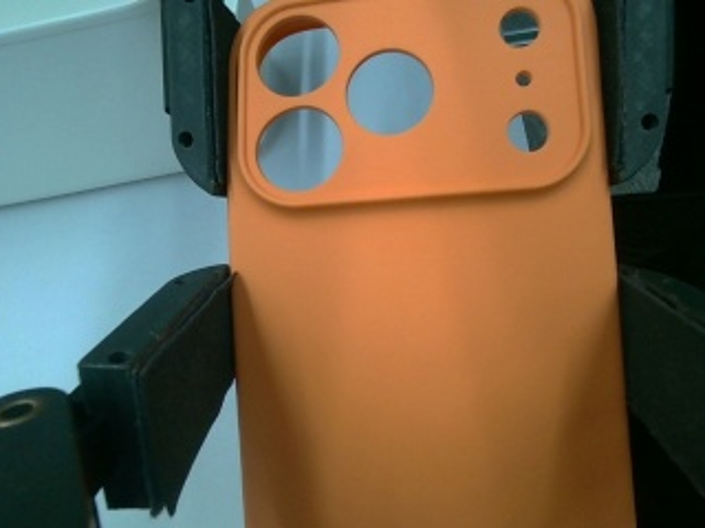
* **camera range to point (x=441, y=309):** 0.092 meters
* **the case at (x=430, y=364)/point (x=78, y=113) closer to camera:** the case at (x=430, y=364)
